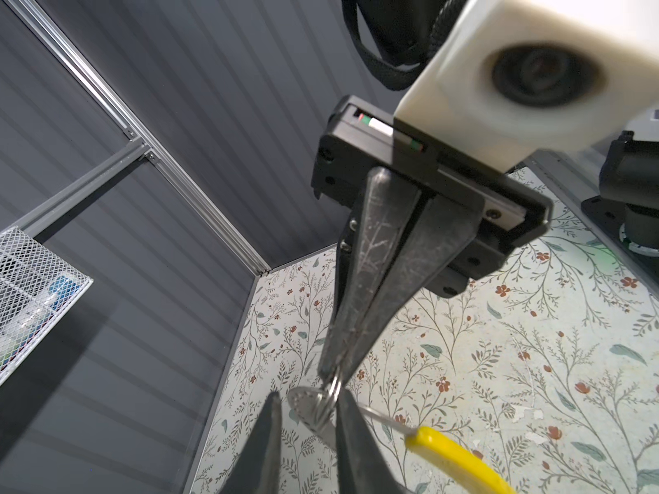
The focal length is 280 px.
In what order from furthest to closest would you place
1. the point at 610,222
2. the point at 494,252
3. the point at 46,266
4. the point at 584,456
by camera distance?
the point at 610,222 → the point at 46,266 → the point at 584,456 → the point at 494,252

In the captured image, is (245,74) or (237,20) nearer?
(237,20)

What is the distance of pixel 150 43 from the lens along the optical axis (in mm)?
535

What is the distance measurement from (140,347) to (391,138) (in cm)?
60.1

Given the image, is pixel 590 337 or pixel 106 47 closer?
pixel 590 337

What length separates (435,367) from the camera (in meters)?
0.42

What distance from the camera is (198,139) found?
65.5 cm

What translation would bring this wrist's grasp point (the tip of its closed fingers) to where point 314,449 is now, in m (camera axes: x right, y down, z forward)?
(-0.017, 0.237, 0.327)

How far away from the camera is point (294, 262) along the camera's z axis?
0.84m

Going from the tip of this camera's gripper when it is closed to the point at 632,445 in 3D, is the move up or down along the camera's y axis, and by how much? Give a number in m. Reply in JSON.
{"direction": "down", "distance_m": 0.124}

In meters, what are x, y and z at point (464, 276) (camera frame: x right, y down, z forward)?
(0.072, 0.015, 0.156)

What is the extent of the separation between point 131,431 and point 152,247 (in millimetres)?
339

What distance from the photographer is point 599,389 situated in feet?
1.05

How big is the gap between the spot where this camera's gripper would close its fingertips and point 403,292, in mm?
52

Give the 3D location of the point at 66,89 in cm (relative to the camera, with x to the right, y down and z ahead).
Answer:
(-54.7, -30.7, 53.1)

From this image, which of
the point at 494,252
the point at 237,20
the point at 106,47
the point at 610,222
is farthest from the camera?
the point at 106,47

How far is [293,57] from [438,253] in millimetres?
567

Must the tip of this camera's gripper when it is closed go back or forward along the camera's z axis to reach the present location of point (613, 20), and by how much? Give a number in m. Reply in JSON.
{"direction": "back", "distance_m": 0.044}

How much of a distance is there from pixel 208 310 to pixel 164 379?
0.18m

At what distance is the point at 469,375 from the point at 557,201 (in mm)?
325

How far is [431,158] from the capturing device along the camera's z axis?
11.7 centimetres

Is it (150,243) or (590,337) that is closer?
(590,337)

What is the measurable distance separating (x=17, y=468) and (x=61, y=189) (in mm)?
405

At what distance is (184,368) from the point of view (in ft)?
1.90

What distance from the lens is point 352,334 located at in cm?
10.5

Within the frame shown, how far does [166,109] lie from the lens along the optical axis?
2.014 feet

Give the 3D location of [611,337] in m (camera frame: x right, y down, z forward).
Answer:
(0.322, 0.097, 0.346)
